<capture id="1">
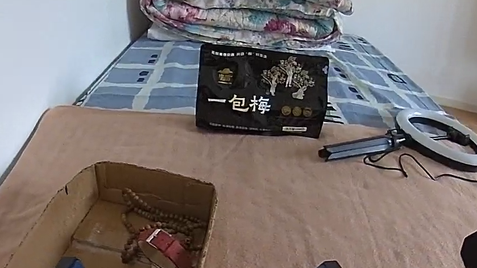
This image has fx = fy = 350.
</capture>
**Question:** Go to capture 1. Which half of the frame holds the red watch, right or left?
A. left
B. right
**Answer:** A.

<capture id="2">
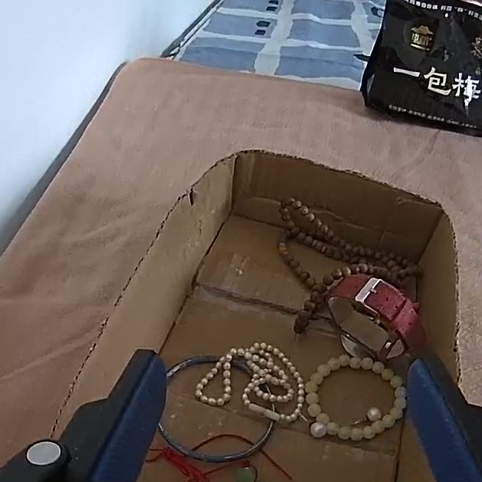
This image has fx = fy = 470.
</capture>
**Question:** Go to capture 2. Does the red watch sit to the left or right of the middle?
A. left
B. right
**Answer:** B.

